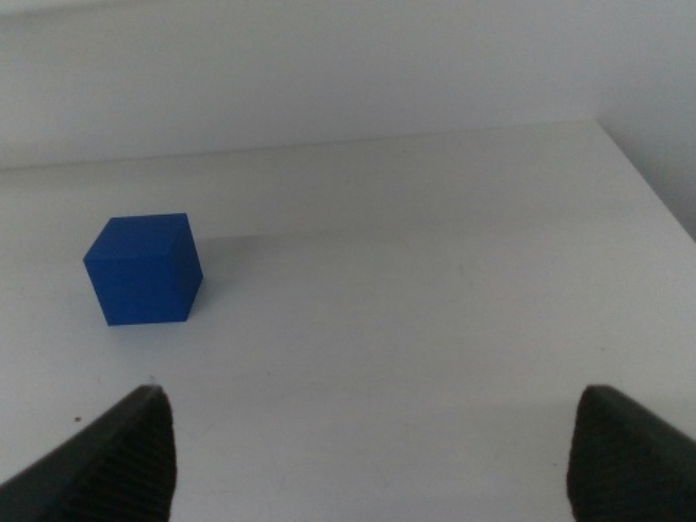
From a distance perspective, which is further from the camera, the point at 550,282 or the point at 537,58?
the point at 537,58

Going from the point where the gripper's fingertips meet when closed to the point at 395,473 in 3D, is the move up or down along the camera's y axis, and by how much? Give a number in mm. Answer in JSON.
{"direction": "down", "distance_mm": 66}

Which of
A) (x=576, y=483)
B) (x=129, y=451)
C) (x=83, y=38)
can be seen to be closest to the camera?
(x=129, y=451)

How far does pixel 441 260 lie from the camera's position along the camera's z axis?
1.482ft

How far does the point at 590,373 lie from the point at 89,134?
529 mm

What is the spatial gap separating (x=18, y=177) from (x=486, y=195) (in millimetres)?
446

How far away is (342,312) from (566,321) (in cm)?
13.3

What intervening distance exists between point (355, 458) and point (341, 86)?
0.404 m

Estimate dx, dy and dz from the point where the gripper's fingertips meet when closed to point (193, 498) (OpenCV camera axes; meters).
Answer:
(-0.075, 0.077, 0.181)

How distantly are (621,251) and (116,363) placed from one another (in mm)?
330

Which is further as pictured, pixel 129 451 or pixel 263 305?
pixel 263 305

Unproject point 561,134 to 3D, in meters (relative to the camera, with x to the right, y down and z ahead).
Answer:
(0.200, -0.119, 0.619)

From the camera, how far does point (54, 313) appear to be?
43.3 centimetres

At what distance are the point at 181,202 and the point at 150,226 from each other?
0.147 metres

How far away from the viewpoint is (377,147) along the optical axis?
0.629m

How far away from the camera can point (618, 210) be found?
19.21 inches

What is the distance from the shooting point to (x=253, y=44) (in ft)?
1.968

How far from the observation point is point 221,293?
43.9 centimetres

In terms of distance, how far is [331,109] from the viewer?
0.633 meters

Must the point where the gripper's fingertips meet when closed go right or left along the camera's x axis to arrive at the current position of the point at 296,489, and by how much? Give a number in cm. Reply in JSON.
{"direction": "left", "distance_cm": 2.8}

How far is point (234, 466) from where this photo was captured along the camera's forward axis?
313 millimetres

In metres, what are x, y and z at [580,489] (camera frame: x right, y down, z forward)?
(0.040, 0.040, 0.115)

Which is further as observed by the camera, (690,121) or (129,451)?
(690,121)

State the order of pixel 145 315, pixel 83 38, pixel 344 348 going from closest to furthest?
pixel 344 348, pixel 145 315, pixel 83 38

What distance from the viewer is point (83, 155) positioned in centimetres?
66.8

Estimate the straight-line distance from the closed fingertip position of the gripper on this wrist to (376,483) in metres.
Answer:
0.191

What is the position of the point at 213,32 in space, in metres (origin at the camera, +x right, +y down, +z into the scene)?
(-0.122, -0.207, 0.595)
